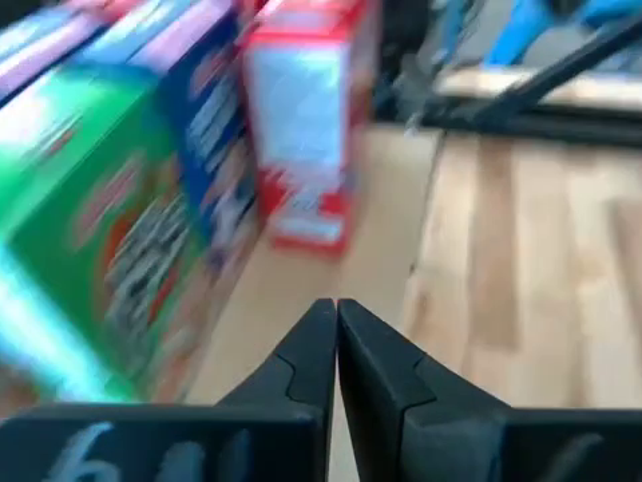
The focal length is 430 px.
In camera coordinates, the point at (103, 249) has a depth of 12.0 centimetres.
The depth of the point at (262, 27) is 17.3 centimetres.
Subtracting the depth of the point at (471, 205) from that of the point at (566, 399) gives -14.9 centimetres.
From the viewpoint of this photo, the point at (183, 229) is 16.3 centimetres away.
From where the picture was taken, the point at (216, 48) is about 16.1 centimetres away.
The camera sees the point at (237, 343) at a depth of 20.6 centimetres.
